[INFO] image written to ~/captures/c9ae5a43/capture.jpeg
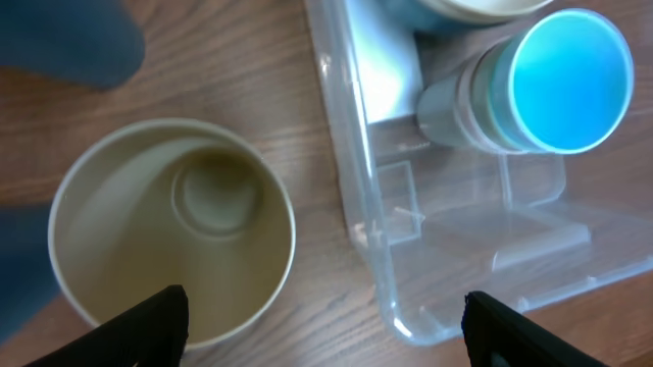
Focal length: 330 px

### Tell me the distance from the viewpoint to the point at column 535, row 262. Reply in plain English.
The estimated depth of the point at column 535, row 262 from the camera is 23.8 centimeters.

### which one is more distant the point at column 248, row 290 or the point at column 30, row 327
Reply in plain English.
Of the point at column 248, row 290 and the point at column 30, row 327, the one with the larger depth is the point at column 30, row 327.

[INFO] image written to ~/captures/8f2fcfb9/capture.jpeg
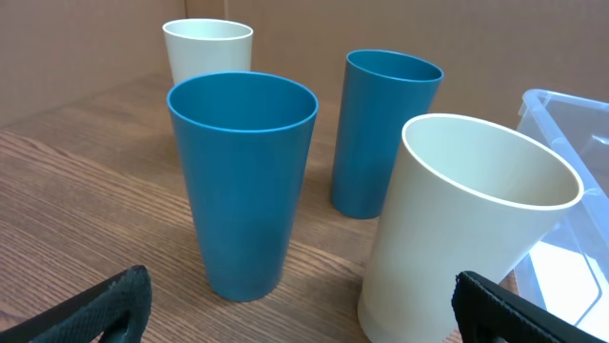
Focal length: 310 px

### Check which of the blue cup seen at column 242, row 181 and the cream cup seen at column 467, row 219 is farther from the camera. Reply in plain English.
Checking the blue cup seen at column 242, row 181 against the cream cup seen at column 467, row 219, the farther from the camera turns out to be the blue cup.

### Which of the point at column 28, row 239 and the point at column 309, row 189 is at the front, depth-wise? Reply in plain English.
In this photo, of the point at column 28, row 239 and the point at column 309, row 189, the one closer to the camera is the point at column 28, row 239.

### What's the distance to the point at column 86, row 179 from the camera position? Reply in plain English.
The camera is separated from the point at column 86, row 179 by 35.7 centimeters.

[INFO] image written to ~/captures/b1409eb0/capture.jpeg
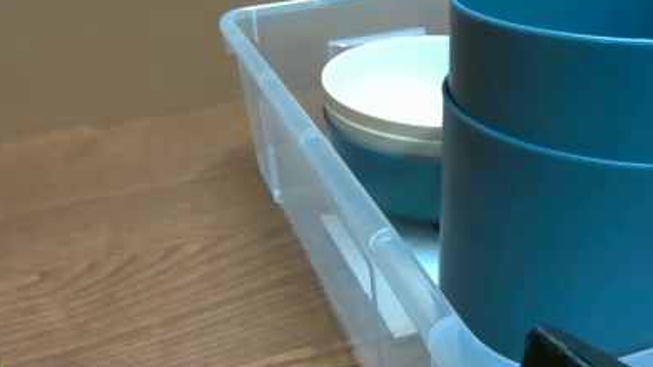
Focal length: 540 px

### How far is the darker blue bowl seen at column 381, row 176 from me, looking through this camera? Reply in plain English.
Looking through the camera, the darker blue bowl seen at column 381, row 176 is about 36.7 centimeters away.

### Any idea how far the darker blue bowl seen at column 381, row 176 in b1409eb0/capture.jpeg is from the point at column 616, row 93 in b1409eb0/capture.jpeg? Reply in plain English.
The vector from the darker blue bowl seen at column 381, row 176 in b1409eb0/capture.jpeg to the point at column 616, row 93 in b1409eb0/capture.jpeg has a length of 22.6 centimeters.

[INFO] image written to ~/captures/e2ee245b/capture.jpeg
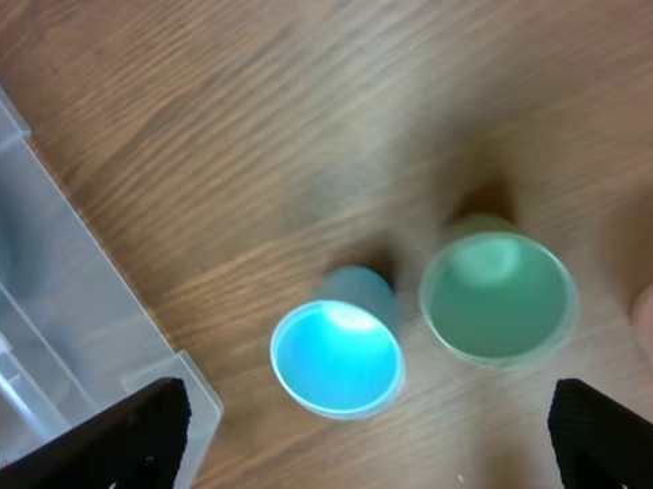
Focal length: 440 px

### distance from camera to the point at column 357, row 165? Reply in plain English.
The camera is separated from the point at column 357, row 165 by 30.2 centimeters.

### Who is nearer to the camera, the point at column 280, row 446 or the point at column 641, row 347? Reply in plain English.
Checking the point at column 280, row 446 against the point at column 641, row 347, the one with less depth is the point at column 641, row 347.

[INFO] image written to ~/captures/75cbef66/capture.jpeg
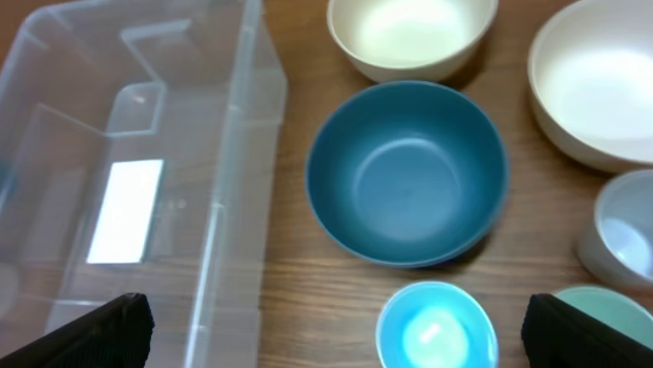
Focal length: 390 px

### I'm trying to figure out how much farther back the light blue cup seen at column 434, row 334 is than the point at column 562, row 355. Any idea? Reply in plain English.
Seen from the camera, the light blue cup seen at column 434, row 334 lies further off than the point at column 562, row 355 by about 24.1 centimeters.

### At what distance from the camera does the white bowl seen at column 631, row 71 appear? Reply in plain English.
The camera sees the white bowl seen at column 631, row 71 at a depth of 36.8 centimeters.

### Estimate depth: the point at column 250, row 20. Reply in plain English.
The point at column 250, row 20 is at a depth of 33.8 centimeters.

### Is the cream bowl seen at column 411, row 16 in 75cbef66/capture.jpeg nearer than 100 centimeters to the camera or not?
yes

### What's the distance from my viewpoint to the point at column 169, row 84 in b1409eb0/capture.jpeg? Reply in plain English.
The point at column 169, row 84 in b1409eb0/capture.jpeg has a depth from the camera of 58.3 centimeters.

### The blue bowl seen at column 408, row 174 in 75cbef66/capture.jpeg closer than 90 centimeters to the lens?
yes

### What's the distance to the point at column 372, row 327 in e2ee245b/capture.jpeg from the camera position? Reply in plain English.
Relative to the camera, the point at column 372, row 327 in e2ee245b/capture.jpeg sits at a depth of 32.7 centimeters.

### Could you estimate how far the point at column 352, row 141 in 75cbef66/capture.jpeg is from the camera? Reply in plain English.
The depth of the point at column 352, row 141 in 75cbef66/capture.jpeg is 38.7 centimeters.

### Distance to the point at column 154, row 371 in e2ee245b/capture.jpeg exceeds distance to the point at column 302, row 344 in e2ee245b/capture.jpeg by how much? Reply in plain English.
The range offset of the point at column 154, row 371 in e2ee245b/capture.jpeg beyond the point at column 302, row 344 in e2ee245b/capture.jpeg is 10.6 centimeters.

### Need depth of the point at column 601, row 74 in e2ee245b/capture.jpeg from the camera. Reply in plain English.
The distance from the camera to the point at column 601, row 74 in e2ee245b/capture.jpeg is 25.2 centimeters.

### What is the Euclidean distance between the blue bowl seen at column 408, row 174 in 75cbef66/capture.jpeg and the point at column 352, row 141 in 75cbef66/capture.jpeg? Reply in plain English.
The vector from the blue bowl seen at column 408, row 174 in 75cbef66/capture.jpeg to the point at column 352, row 141 in 75cbef66/capture.jpeg has a length of 6.4 centimeters.

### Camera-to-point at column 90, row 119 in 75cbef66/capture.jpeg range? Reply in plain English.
Measured from the camera, the point at column 90, row 119 in 75cbef66/capture.jpeg is 48.2 centimeters away.

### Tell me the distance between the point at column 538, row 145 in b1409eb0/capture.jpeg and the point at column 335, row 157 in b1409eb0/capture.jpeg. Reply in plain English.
The estimated distance from the point at column 335, row 157 in b1409eb0/capture.jpeg to the point at column 538, row 145 in b1409eb0/capture.jpeg is 9.2 centimeters.

